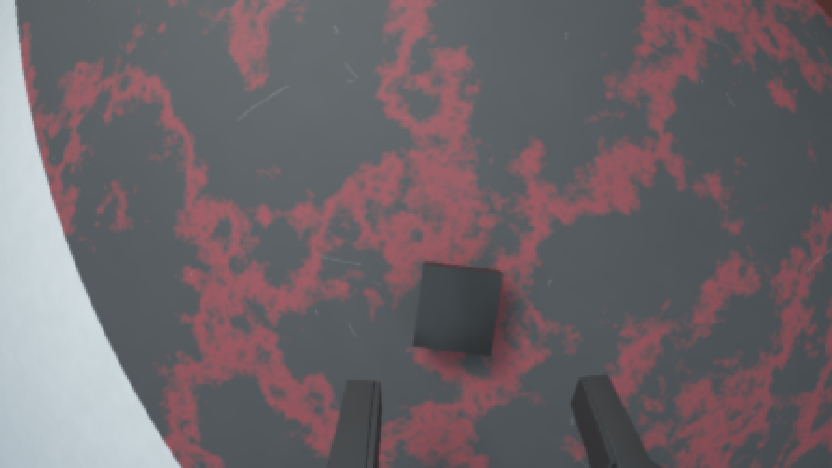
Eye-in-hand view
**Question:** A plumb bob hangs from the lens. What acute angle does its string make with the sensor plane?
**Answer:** 84°

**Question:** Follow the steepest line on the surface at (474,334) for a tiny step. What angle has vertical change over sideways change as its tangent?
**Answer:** 0°

